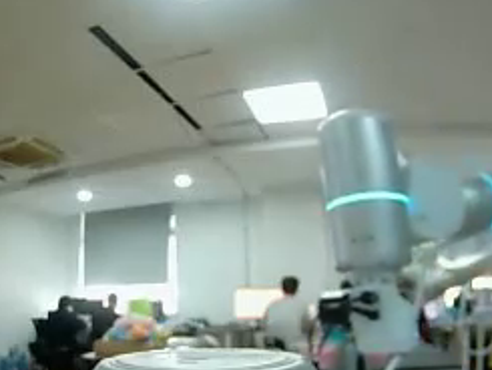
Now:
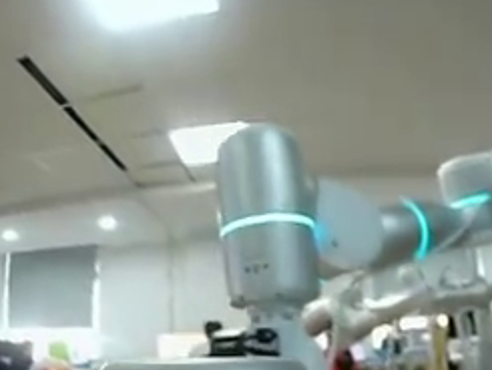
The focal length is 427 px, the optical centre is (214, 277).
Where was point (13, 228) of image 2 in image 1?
[87, 189]
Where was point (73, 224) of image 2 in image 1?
[148, 183]
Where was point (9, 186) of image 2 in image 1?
[83, 149]
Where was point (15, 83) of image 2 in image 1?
[85, 52]
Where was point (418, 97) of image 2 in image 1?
[488, 57]
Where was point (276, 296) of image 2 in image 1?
[378, 264]
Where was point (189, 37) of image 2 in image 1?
[259, 0]
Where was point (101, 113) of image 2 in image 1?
[174, 76]
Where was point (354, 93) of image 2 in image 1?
[425, 52]
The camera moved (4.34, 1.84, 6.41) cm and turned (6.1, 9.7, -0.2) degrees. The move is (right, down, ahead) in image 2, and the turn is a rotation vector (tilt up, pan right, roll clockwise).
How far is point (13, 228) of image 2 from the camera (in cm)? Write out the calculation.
In image 1: (87, 189)
Lens distortion: too large to triangulate
Depth by eye ≈ 469.0 cm
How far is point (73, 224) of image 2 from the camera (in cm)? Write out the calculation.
In image 1: (148, 183)
Lens distortion: too large to triangulate
Depth by eye ≈ 476.5 cm
